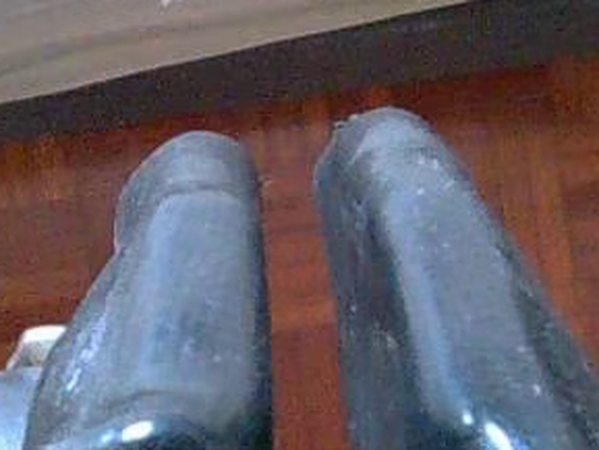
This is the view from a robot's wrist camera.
What distance is the point at (367, 131) from the camera at?
Answer:
The camera sees the point at (367, 131) at a depth of 8.7 centimeters.
Depth estimate for the point at (525, 164), please.
Answer:
From the viewpoint of this photo, the point at (525, 164) is 72.4 centimeters away.
Of the point at (568, 129) and the point at (442, 162), is the latter farther from the camera? Yes or no?
Answer:
no
Checking: how far is the point at (65, 241) from my camera right now?
Answer:
The range from the camera to the point at (65, 241) is 67.3 centimeters.
How far does the camera sit from the point at (160, 171)?
Answer:
The photo places the point at (160, 171) at a depth of 8.0 centimeters.
Estimate how far from the lens the point at (235, 318) is.
Answer:
The camera sees the point at (235, 318) at a depth of 6.3 centimeters.
What's the as-the-crow-flies distance from the point at (568, 129) to the point at (160, 171)?
Answer:
The distance separating the point at (568, 129) and the point at (160, 171) is roughly 69.4 centimeters.
